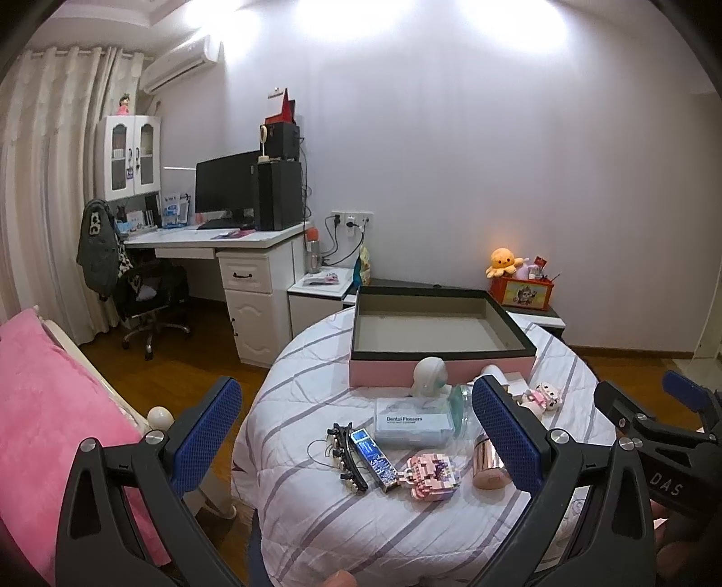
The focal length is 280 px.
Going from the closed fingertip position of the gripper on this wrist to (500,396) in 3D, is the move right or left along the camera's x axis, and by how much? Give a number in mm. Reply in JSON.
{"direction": "right", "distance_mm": 54}

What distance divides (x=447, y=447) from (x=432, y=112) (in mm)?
1564

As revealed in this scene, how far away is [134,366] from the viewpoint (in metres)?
1.343

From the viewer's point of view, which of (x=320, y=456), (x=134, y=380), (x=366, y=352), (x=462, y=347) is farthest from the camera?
(x=134, y=380)

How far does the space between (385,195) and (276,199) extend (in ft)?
1.970

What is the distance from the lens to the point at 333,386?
1.222 ft

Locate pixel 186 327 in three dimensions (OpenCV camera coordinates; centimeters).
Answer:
(-118.2, 21.5, 169.9)

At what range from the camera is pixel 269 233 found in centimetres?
131.9

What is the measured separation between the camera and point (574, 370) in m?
0.367

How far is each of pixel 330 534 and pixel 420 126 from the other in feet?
5.392

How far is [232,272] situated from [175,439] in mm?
1336

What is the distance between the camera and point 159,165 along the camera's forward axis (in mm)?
1762

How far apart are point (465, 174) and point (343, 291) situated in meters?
0.930

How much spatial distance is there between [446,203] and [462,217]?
11.6cm

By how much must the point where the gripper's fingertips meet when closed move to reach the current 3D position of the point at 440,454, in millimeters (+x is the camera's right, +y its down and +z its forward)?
(88, 127, 113)

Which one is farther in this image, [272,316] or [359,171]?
[359,171]

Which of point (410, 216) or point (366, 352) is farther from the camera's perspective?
point (410, 216)

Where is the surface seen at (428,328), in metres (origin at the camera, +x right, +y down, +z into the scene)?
(0.141, 0.060, 0.519)

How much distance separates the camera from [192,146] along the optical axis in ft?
5.383

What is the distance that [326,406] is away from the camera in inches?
13.19

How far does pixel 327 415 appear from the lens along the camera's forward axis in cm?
32.2

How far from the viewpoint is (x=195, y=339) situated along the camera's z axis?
1694mm

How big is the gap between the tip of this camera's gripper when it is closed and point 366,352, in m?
0.233

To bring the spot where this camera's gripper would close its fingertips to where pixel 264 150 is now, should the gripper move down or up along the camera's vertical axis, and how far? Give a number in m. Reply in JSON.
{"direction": "up", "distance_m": 0.796}

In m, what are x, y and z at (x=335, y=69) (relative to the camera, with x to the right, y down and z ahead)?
(-0.115, -1.360, 1.248)

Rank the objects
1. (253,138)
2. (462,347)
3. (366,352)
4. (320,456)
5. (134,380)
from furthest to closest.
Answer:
(253,138)
(134,380)
(462,347)
(366,352)
(320,456)
